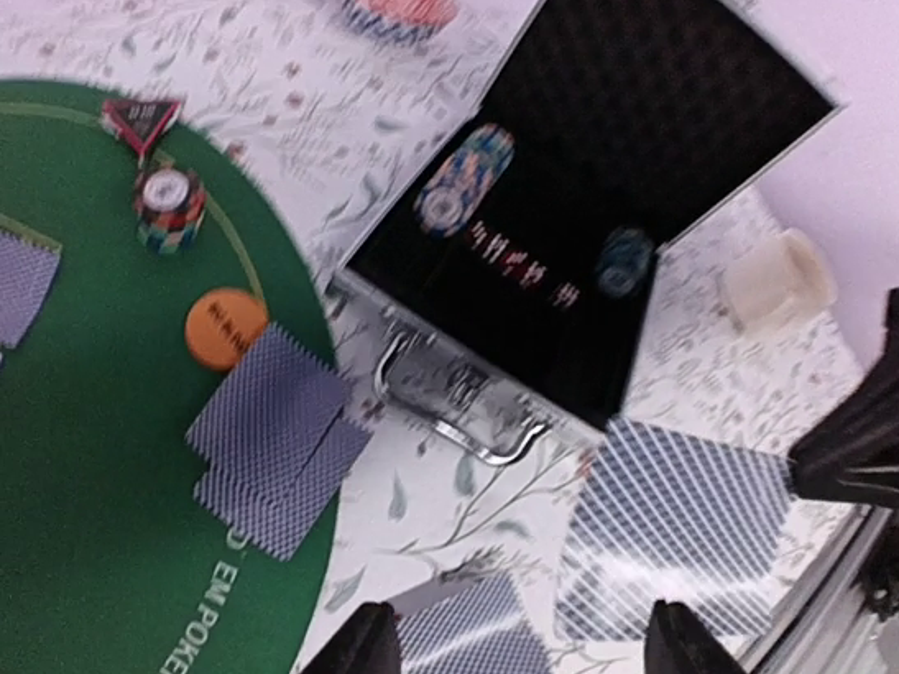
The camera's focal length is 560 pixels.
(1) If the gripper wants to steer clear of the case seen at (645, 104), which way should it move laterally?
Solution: left
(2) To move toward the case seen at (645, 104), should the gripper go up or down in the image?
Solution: up
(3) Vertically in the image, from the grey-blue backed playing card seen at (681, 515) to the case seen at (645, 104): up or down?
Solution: up
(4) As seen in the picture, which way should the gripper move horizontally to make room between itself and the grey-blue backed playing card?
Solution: left
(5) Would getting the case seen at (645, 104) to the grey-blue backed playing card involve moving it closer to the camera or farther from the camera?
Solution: closer
